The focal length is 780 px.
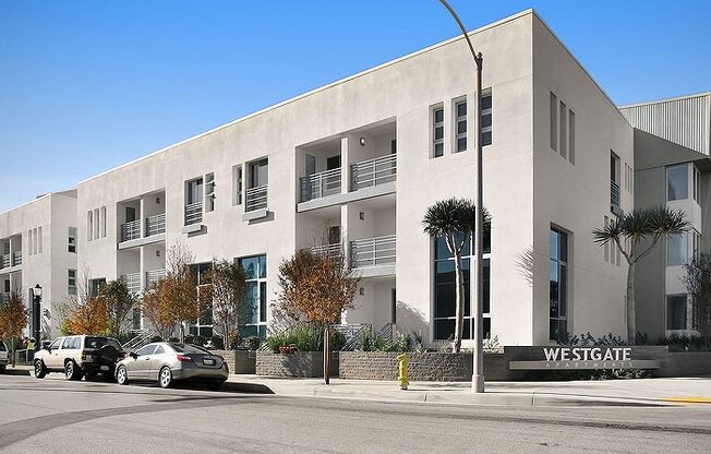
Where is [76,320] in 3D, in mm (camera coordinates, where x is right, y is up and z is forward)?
(-14089, -4715, 39219)

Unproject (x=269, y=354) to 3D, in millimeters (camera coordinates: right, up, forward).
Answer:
(-3044, -4517, 27578)

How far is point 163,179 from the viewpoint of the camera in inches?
1656

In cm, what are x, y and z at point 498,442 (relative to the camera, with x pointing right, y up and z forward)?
(199, -300, 1079)

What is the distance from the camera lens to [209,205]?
127 feet

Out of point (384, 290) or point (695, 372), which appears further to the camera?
point (384, 290)

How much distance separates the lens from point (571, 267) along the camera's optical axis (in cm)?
2872

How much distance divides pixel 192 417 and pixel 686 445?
8359 millimetres

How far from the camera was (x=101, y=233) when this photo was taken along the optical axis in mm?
47812

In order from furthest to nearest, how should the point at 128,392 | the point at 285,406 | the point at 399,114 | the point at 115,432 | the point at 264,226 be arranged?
the point at 264,226 → the point at 399,114 → the point at 128,392 → the point at 285,406 → the point at 115,432

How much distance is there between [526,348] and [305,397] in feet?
23.5

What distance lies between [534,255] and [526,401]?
26.8 feet

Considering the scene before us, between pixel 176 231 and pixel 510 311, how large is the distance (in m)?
21.2

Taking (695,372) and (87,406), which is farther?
(695,372)

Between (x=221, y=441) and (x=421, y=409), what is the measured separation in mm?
5904

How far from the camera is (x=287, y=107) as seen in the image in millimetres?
34344

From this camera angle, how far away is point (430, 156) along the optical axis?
27.9 m

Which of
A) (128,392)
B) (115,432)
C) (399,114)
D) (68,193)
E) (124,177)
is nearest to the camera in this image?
(115,432)

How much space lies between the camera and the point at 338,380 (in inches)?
976

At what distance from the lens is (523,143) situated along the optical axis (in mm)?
25156

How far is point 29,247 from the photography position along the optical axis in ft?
194

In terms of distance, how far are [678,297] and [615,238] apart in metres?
12.5

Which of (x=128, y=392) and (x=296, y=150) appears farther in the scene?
(x=296, y=150)
